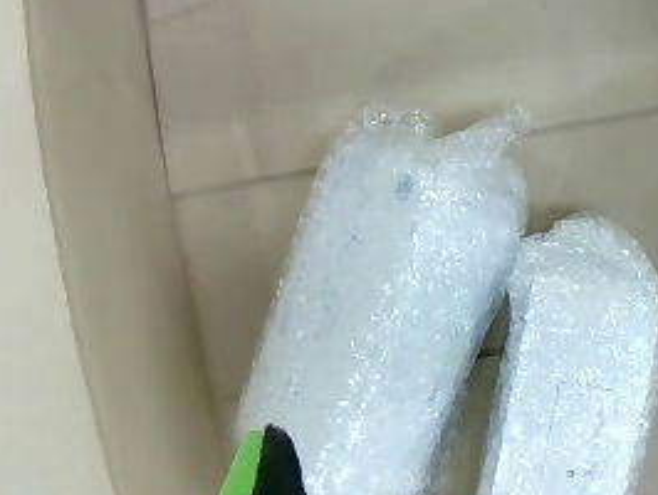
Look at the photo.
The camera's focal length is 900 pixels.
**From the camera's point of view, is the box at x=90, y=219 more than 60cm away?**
No

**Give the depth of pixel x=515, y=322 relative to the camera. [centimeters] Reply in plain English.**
The z-distance from the camera to pixel x=515, y=322 is 30.8cm.

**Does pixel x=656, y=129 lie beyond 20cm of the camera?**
Yes

